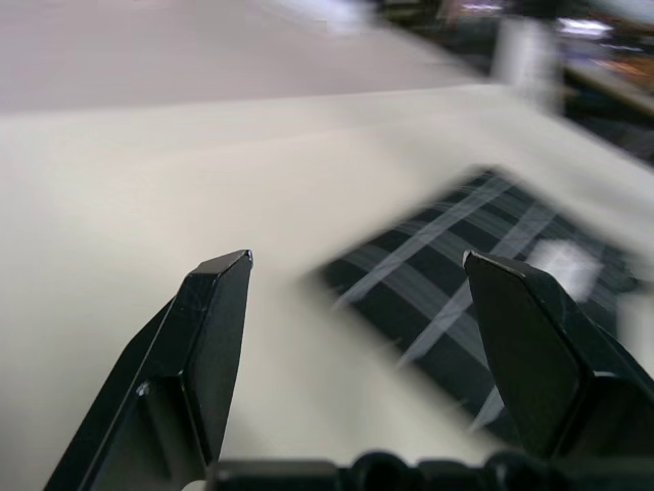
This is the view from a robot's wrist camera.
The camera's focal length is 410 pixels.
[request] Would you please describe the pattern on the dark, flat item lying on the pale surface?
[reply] Crossing pale stripes, like plaid
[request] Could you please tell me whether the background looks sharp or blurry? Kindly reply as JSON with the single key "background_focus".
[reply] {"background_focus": "blurry"}
[request] Is the gap between the camera and point (x=562, y=319) smaller than 10 cm?
[reply] Yes
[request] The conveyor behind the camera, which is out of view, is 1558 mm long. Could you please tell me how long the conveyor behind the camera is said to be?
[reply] 1558 mm
[request] Compute the depth of point (x=406, y=367) in camera coordinates. Use centimeters.
[reply] About 16 cm
[request] Which of the spot at pixel (x=435, y=268) or point (x=417, y=190) is the shorter distance from the camera?
[reply] The spot at pixel (x=435, y=268)
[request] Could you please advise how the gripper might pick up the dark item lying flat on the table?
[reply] Please pinch it gently by an edge or a raised fold, then lift it slowly.
[request] Give an estimate of the distance between point (x=417, y=190) and point (x=439, y=268). Use centimeters.
[reply] About 8 cm
